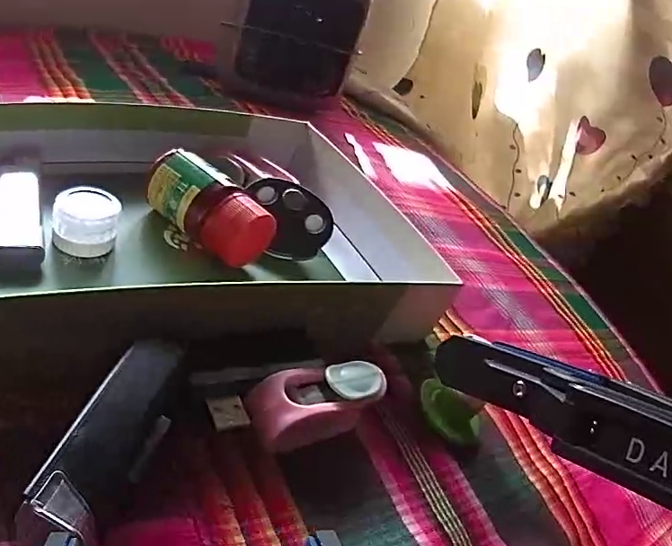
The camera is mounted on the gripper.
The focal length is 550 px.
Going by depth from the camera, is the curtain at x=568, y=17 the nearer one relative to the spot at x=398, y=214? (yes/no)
No
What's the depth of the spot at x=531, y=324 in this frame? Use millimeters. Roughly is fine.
330 mm from the camera.
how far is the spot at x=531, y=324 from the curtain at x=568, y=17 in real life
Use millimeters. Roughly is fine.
Close to 484 mm.
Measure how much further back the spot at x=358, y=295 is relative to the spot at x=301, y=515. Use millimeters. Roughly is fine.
51 mm behind.
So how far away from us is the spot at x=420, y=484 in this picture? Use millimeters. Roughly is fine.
That's 189 mm.
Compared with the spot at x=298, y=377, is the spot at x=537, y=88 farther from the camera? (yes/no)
Yes
